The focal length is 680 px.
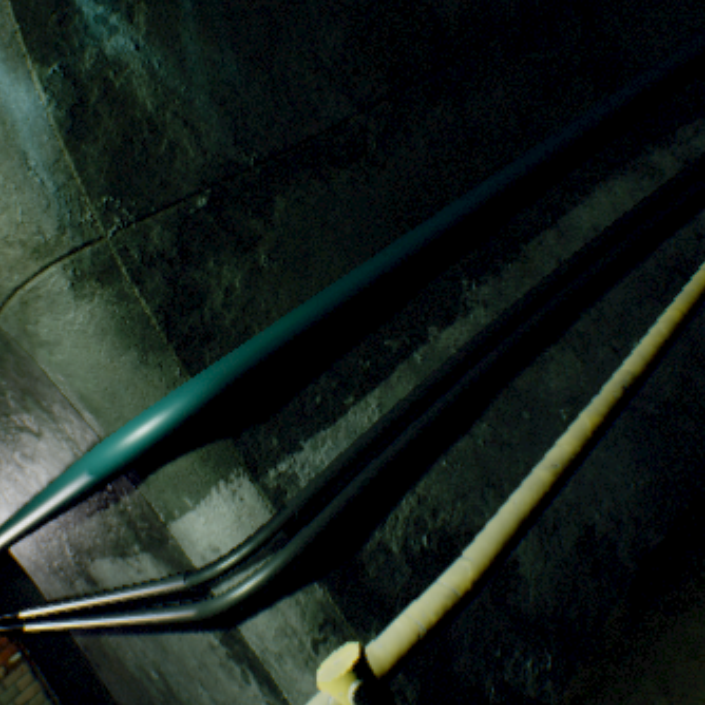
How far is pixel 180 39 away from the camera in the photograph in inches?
90.7

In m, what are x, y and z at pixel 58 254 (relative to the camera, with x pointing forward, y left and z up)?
(2.05, 0.95, 0.32)

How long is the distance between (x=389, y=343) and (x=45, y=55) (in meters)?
1.64

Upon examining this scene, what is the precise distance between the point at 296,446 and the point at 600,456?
1.45m

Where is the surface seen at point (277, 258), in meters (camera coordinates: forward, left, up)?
(2.56, 0.30, 0.37)

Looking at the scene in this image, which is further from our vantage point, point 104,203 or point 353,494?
point 353,494

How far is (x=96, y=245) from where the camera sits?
83.4 inches

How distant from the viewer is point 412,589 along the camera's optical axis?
2519mm

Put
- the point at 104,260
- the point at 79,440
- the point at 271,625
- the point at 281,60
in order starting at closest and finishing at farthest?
the point at 104,260 → the point at 271,625 → the point at 79,440 → the point at 281,60

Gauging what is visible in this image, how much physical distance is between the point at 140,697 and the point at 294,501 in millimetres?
2277

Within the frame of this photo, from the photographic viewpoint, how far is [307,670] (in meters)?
2.29

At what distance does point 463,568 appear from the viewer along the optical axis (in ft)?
3.10

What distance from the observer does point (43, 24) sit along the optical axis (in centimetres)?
193

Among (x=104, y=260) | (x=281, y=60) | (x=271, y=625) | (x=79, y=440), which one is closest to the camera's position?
(x=104, y=260)

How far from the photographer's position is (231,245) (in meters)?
2.44

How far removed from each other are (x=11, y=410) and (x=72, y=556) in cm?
100

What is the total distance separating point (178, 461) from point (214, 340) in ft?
1.38

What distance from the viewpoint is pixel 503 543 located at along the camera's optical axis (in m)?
0.98

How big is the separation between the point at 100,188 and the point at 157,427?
32.0 inches

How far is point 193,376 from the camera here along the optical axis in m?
2.26

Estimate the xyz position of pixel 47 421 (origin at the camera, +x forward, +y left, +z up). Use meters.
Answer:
(2.51, 1.17, -0.25)

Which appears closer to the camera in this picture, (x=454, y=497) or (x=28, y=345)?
(x=28, y=345)

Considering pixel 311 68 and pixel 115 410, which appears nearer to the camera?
pixel 115 410
